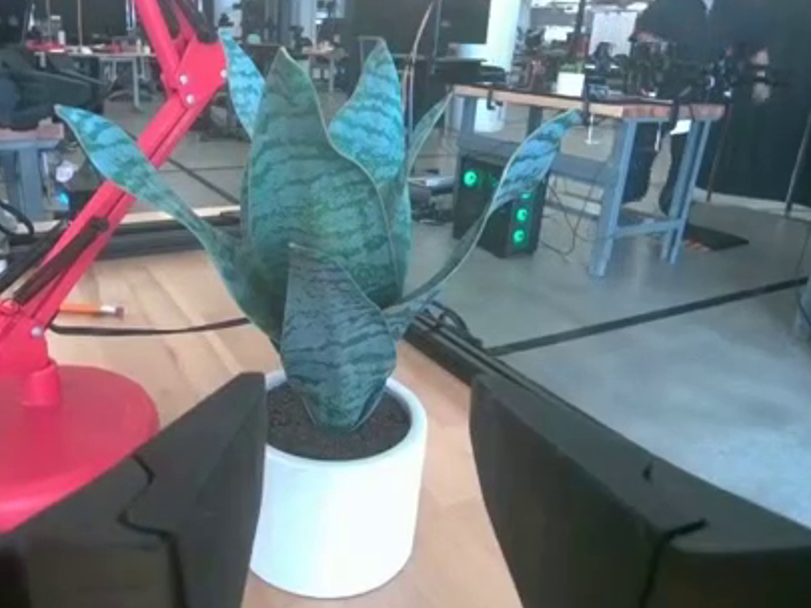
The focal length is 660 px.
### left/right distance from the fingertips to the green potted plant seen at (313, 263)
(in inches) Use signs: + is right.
-0.5

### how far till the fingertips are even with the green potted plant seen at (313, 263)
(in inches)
4.4

